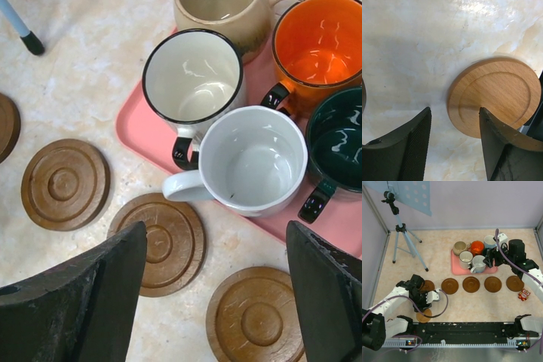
Would the gripper have to move left or right to meet the pink tray located at (350, 225)? From what I can see, right.
What is the depth gap between the gripper fingertips and the pink tray located at (350, 225), along the approach direction only (m)? I'd say 0.096 meters.
